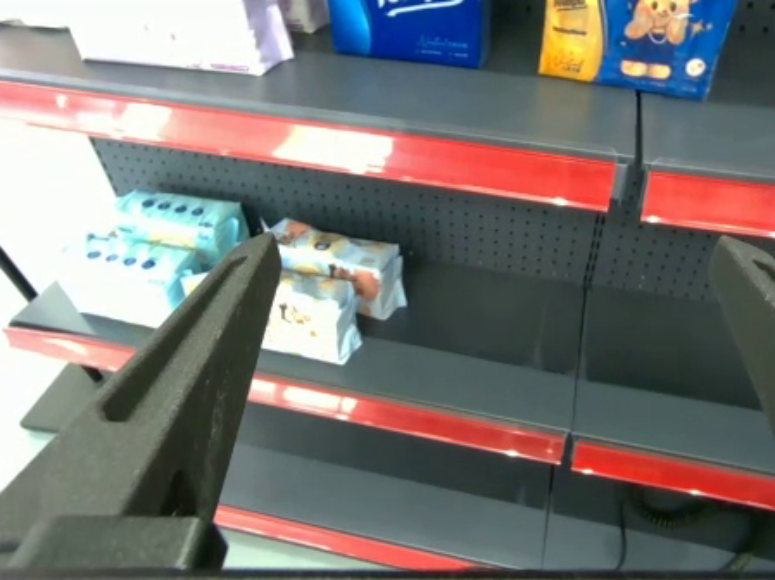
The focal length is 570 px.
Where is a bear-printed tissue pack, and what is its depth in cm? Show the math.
Position in the image: (639, 11)
Edges: (547, 10), (726, 29)
Size in the image = sqrt((726 - 547)**2 + (29 - 10)**2) = 180 px
True size ~ 15.0 cm
Depth = focal length * true size / size in the image = 570 * 15.0 / 180 = 47.5 cm
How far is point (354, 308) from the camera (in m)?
0.741
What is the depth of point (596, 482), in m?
0.994
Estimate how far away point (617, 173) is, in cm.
43.6
